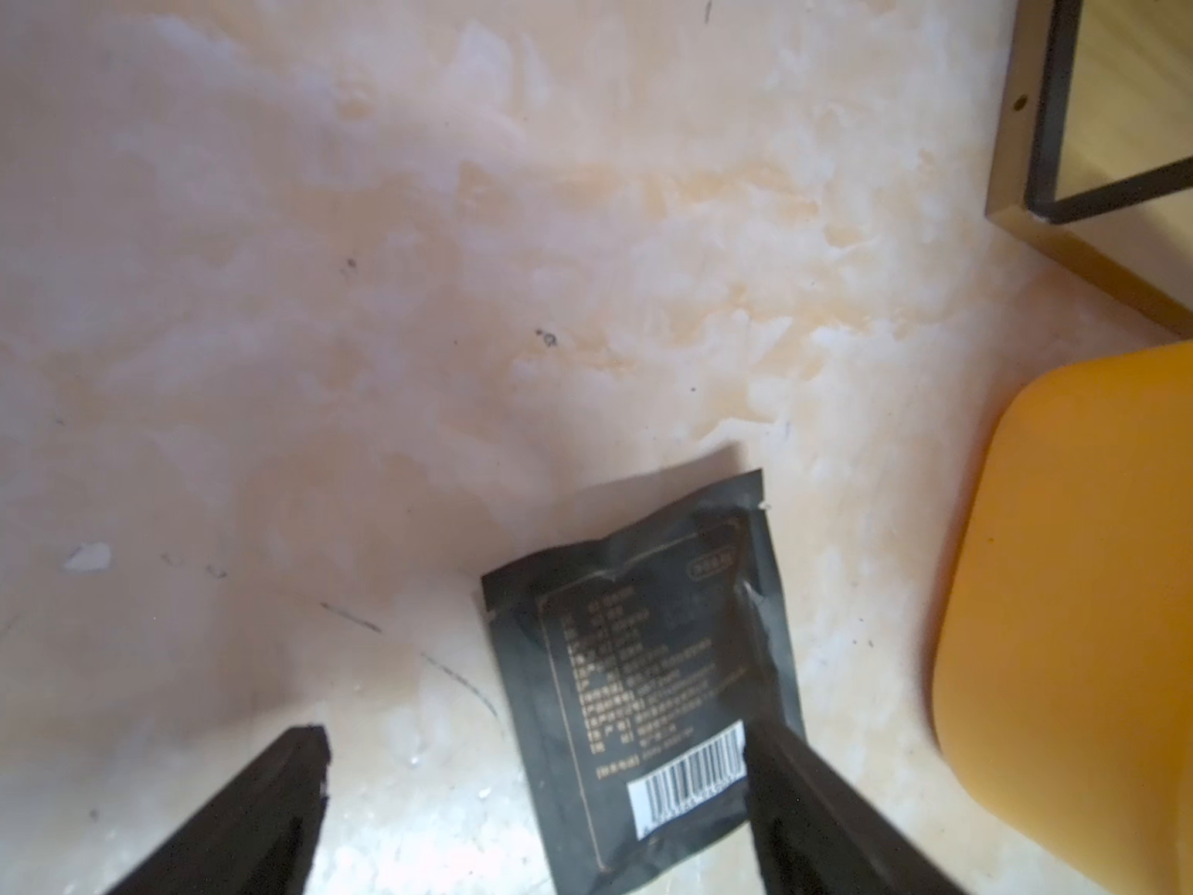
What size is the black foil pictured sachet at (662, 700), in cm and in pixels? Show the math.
Real size ≈ 8.6 cm
Edge pixels: (619, 531), (701, 849)
Apparent size = sqrt((701 - 619)^2 + (849 - 531)^2) = 328 px
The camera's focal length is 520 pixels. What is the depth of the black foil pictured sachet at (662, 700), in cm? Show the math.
Depth = focal length * real size / apparent size = 520 * 8.6 / 328 = 13.6 cm
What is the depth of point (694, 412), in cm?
13.8
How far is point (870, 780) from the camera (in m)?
0.163
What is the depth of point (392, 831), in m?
0.114
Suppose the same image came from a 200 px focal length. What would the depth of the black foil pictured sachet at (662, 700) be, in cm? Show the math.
Depth = focal length * real size / apparent size = 200 * 8.6 / 328 = 5.2 cm
